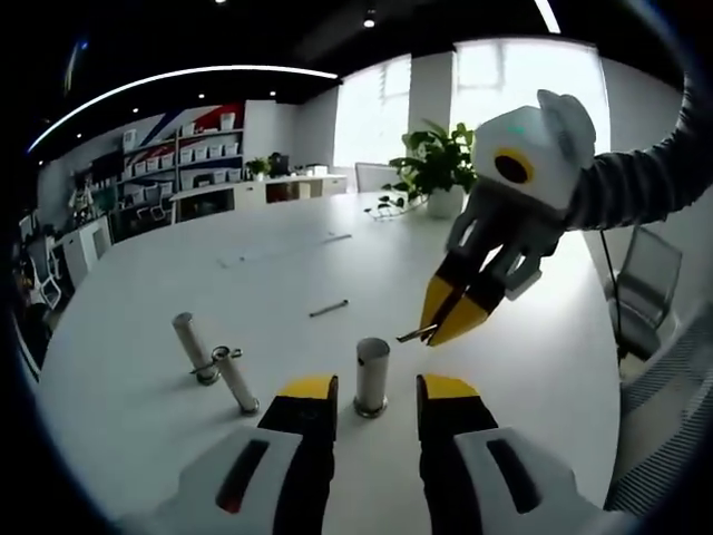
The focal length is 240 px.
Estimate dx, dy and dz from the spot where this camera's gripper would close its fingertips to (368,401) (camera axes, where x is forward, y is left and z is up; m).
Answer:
(0.033, 0.006, -0.033)

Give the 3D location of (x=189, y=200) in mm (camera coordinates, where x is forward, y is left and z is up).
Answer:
(3357, 3475, 1379)

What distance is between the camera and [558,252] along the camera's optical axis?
587 millimetres

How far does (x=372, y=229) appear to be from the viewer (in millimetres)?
614

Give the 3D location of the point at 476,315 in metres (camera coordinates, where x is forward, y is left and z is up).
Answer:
(0.148, -0.071, -0.030)

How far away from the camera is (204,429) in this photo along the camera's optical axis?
115 millimetres

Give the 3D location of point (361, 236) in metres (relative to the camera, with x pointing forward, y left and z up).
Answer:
(0.546, 0.025, 0.083)

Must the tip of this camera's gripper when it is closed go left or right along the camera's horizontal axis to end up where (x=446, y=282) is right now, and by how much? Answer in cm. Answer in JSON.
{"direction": "right", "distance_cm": 5.1}

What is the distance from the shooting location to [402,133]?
2.919 metres

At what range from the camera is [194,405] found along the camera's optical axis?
0.131 metres

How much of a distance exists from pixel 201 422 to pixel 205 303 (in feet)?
0.612

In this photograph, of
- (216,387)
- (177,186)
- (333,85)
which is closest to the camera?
(216,387)

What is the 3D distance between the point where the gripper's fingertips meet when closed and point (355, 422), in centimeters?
6.4

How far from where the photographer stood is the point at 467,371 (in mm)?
196

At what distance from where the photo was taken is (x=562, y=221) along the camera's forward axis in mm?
124

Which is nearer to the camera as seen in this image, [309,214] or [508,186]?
[508,186]

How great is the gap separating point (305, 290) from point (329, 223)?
0.368 meters

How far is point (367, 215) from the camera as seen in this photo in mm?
763

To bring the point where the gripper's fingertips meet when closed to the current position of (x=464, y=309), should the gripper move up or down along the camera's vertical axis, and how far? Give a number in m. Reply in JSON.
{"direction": "up", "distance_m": 0.033}

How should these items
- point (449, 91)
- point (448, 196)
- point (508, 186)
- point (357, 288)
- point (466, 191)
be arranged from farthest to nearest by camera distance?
point (449, 91), point (448, 196), point (466, 191), point (357, 288), point (508, 186)

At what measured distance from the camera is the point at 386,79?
2.789 metres

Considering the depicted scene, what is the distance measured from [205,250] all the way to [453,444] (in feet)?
1.838

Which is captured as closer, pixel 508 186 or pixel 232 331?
pixel 508 186

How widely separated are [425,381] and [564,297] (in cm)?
40.5

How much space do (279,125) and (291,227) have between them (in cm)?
541.5

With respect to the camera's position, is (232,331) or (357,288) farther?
(357,288)

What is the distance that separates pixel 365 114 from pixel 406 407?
164.24 inches
